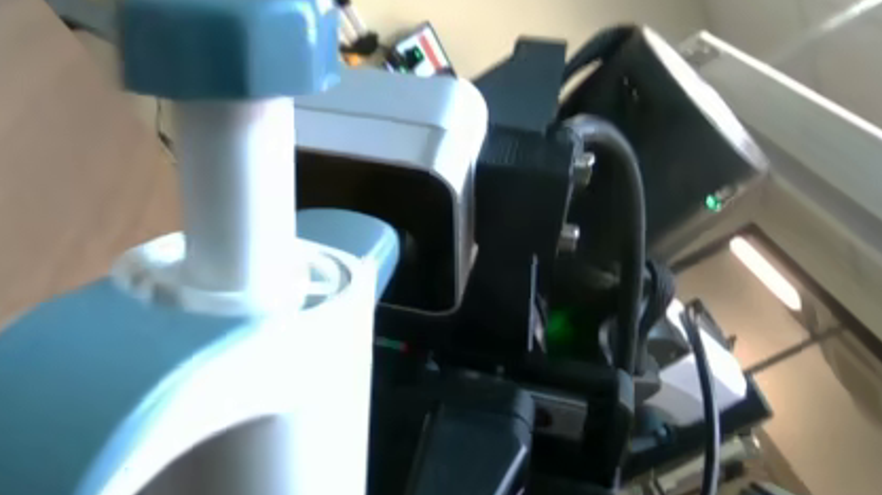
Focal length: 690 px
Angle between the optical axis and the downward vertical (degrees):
83
